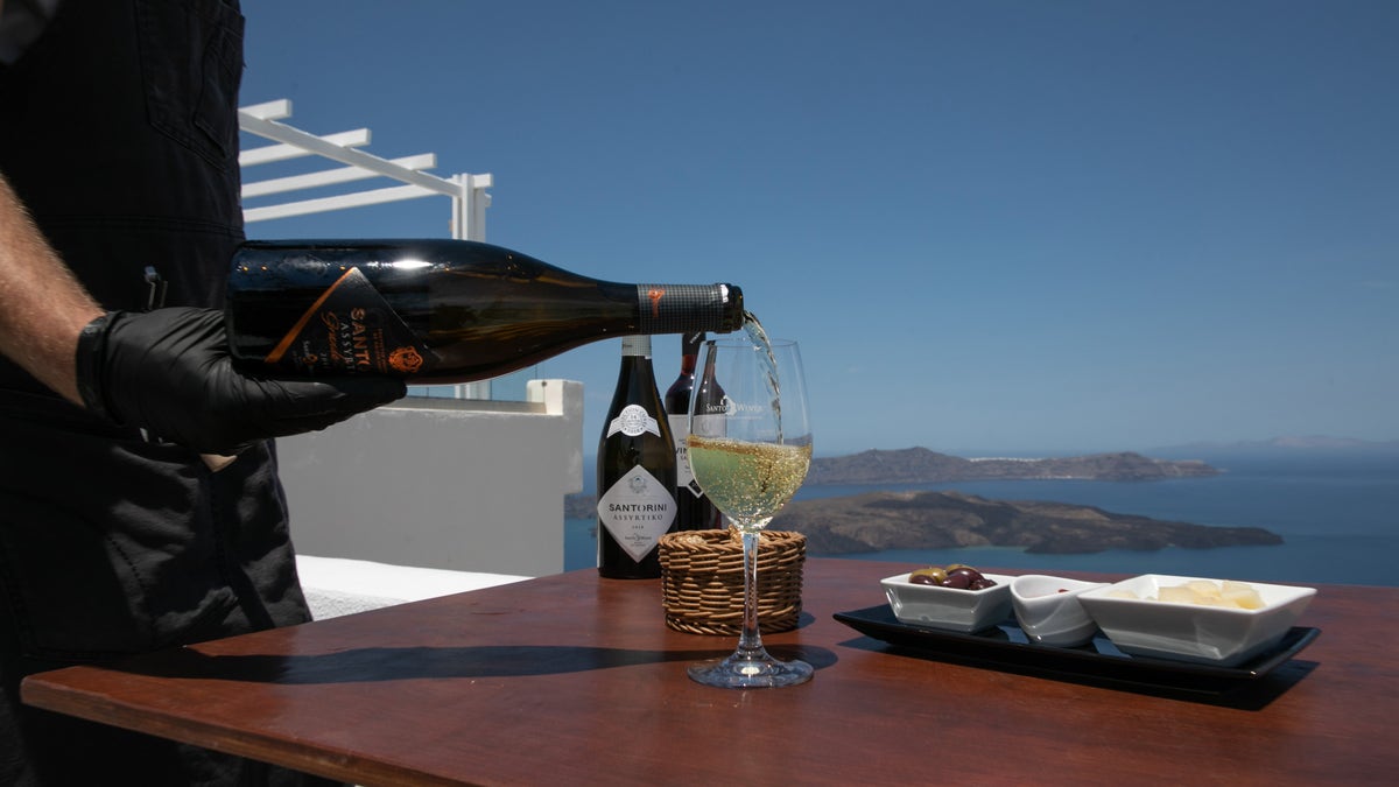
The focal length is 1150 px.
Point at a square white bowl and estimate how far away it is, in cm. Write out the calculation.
Pixel: (1194, 619)
Edges: (1078, 603), (1294, 622)
Span in the image = sqrt((1294 - 1078)^2 + (622 - 603)^2) = 217 px
Real span: about 11.7 cm
Distance = focal length * real span / span in the image = 1150 * 11.7 / 217 = 62.0 cm
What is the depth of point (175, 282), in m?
0.891
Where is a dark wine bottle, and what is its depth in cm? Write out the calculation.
Pixel: (440, 307)
Edges: (225, 307), (742, 311)
Span in the image = sqrt((742 - 225)^2 + (311 - 307)^2) = 517 px
Real span: about 31.5 cm
Distance = focal length * real span / span in the image = 1150 * 31.5 / 517 = 70.1 cm
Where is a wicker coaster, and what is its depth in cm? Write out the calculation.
Pixel: (722, 580)
Edges: (660, 582), (800, 578)
Span in the image = sqrt((800 - 660)^2 + (582 - 578)^2) = 140 px
Real span: about 9.6 cm
Distance = focal length * real span / span in the image = 1150 * 9.6 / 140 = 78.9 cm
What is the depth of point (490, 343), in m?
0.749
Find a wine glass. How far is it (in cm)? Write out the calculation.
Pixel: (751, 476)
Edges: (749, 687), (754, 331)
Span in the image = sqrt((754 - 749)^2 + (687 - 331)^2) = 356 px
Real span: about 21.3 cm
Distance = focal length * real span / span in the image = 1150 * 21.3 / 356 = 68.8 cm
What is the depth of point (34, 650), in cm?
81.2
